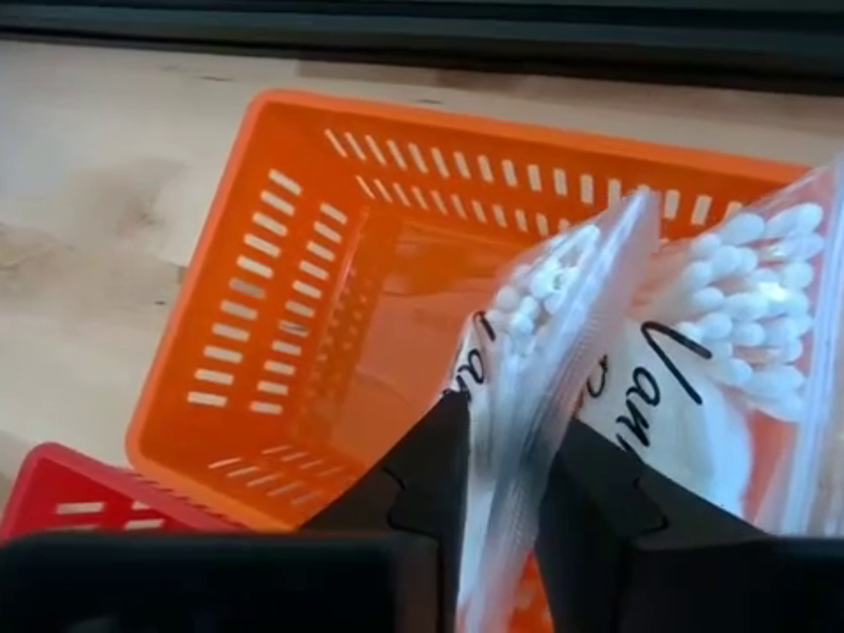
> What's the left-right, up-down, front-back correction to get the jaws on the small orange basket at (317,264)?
It needs 5.2 centimetres to the left, 0.5 centimetres up and 9.0 centimetres forward.
